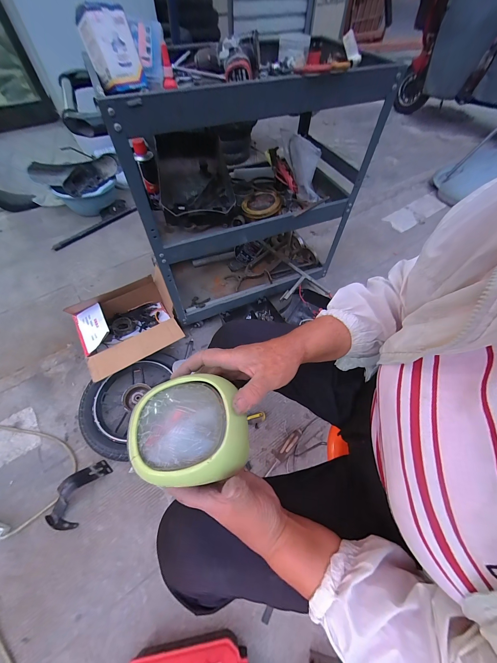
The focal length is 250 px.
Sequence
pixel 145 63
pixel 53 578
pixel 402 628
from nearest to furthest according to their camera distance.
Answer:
pixel 402 628 < pixel 145 63 < pixel 53 578

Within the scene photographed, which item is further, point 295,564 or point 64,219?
point 64,219

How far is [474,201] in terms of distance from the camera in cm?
21.6

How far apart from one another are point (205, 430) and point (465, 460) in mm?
217

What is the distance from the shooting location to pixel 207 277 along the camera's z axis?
44.42 inches

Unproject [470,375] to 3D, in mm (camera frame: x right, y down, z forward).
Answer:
(188, 37, 208)

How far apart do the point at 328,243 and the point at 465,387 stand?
1.303m

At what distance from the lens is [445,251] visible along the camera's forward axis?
0.232 metres

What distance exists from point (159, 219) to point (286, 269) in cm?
54.3

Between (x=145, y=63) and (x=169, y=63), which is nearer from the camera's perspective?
(x=169, y=63)

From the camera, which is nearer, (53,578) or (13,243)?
(53,578)

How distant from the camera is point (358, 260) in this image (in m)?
1.327

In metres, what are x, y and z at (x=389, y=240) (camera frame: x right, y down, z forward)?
(0.792, -0.509, 1.383)

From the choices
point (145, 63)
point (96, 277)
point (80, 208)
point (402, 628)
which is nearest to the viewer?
point (402, 628)

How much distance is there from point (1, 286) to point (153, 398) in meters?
1.466

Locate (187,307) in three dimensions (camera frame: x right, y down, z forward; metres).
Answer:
(-0.252, -0.102, 1.025)

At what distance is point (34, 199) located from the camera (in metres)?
1.475

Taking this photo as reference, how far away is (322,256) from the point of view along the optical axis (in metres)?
1.402

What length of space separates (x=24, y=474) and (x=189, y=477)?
2.922 feet

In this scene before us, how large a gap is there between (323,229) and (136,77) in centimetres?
110.1

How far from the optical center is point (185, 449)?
0.238 meters

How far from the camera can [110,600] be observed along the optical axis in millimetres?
623

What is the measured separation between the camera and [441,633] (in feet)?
0.677
